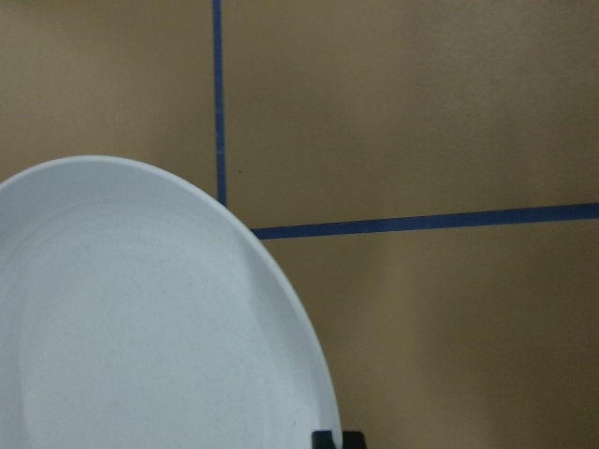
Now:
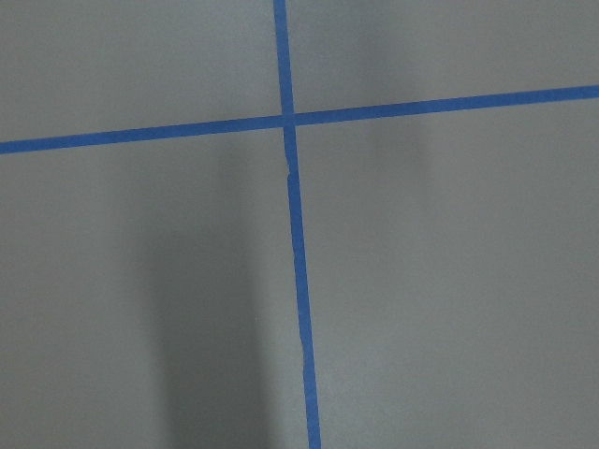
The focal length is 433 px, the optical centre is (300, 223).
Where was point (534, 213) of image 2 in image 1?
out of view
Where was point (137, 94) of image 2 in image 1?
out of view
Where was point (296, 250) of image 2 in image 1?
out of view
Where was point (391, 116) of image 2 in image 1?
out of view
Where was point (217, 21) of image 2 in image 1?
out of view
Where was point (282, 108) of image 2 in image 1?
out of view
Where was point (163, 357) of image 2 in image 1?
out of view
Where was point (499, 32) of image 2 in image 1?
out of view
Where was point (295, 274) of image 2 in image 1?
out of view
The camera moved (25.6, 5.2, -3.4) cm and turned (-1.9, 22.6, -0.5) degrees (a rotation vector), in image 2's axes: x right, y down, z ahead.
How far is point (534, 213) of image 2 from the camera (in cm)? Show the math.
Same point in image 1: out of view, so can't triangulate
Estimated depth ≈ 34.7 cm
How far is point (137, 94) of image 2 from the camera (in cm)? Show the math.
Same point in image 1: out of view, so can't triangulate
Estimated depth ≈ 35.8 cm
